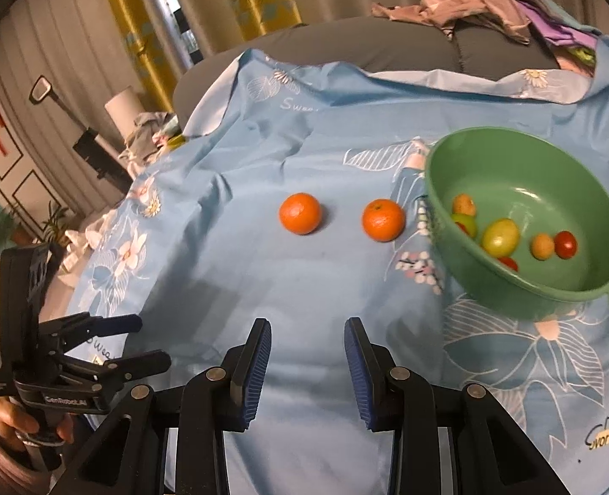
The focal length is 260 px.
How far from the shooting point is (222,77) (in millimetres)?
521

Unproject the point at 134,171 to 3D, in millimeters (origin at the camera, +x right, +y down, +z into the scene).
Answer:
(-542, -246, 677)

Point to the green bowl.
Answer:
(572,293)

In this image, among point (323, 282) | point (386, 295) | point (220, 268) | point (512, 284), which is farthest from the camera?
point (220, 268)

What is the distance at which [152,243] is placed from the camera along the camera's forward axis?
35.8 cm

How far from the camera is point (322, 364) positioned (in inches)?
7.00

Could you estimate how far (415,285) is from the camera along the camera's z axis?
0.179 metres

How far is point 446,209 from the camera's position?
0.760ft

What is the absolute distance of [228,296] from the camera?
10.27 inches

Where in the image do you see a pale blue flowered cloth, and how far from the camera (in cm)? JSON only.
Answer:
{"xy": [268, 289], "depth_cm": 25.3}

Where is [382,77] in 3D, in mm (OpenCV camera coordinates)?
(159, -356, 441)

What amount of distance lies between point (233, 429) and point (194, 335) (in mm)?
200

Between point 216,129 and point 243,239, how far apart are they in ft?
1.238

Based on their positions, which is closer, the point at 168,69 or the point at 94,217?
the point at 168,69

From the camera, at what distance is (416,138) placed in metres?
0.349

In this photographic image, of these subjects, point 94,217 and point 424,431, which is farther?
point 94,217

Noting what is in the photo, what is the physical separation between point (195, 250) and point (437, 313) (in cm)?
28.1

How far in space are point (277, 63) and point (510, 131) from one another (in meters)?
0.464

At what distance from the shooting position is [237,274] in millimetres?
278
